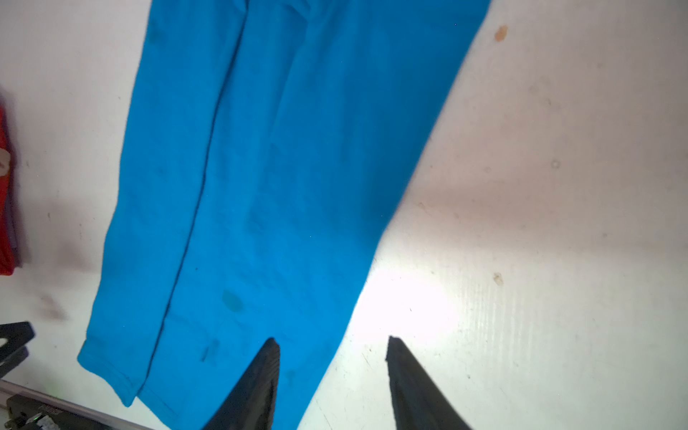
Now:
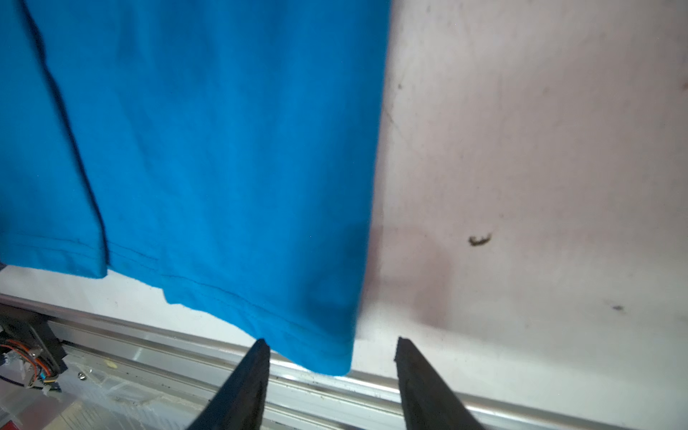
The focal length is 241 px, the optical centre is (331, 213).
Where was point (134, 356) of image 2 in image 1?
out of view
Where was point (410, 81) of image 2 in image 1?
[376, 351]
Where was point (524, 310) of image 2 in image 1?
out of view
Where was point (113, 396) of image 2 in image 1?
out of view
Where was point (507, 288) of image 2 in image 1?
out of view
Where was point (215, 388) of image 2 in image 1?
out of view
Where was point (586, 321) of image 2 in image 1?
out of view
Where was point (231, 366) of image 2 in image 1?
out of view
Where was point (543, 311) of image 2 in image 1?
out of view
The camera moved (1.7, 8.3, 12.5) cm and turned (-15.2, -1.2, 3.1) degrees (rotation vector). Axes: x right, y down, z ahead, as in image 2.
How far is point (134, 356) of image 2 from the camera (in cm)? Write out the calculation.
In image 1: out of view, so can't triangulate
Estimated depth ≈ 20.7 cm
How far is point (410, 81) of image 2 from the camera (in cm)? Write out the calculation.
In image 1: (376, 351)
Lens distortion: small, but non-square pixels can throw off triangulation
Estimated depth ≈ 7.5 cm
